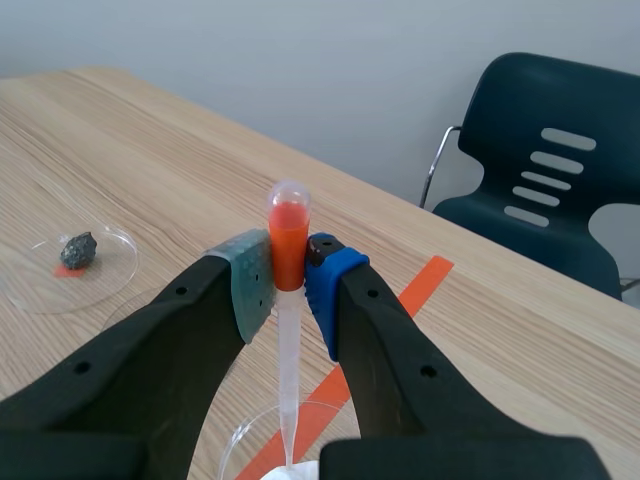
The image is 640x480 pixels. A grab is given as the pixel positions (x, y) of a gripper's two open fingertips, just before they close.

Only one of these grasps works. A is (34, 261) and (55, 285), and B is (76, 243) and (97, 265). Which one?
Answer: B

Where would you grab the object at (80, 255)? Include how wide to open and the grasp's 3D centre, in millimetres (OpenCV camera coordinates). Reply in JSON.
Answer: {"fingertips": [[62, 240], [109, 269]], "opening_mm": 59, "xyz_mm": [-194, 13, 312]}

